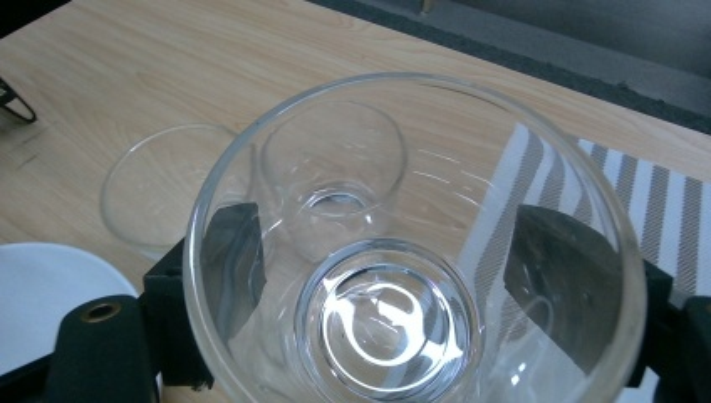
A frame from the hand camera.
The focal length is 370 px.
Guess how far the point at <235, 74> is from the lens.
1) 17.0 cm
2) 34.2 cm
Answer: 2) 34.2 cm
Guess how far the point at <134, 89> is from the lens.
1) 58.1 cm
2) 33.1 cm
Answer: 2) 33.1 cm
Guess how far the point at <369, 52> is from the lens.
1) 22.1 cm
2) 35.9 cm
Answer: 2) 35.9 cm
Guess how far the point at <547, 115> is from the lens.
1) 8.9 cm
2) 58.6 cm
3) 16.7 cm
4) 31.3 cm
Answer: 4) 31.3 cm
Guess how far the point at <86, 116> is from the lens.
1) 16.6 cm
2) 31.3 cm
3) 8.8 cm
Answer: 2) 31.3 cm
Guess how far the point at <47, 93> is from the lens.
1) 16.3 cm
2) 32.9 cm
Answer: 2) 32.9 cm
